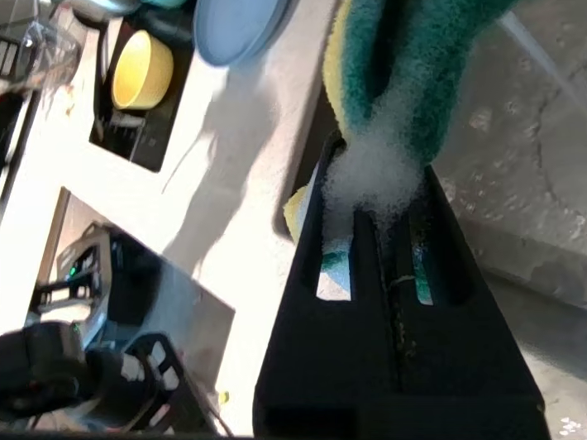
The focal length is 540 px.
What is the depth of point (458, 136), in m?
0.682
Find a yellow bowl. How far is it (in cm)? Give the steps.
Position in the image: (143, 64)
Edges: (133, 108), (153, 37)
Size in pixels = √((153 - 133)² + (108 - 37)²) = 74 px
Real size ≈ 11.1 cm
Distance from the camera = focal length · real size / size in pixels = 540 · 11.1 / 74 = 81.0 cm
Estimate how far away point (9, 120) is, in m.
1.293
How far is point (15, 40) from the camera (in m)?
1.252
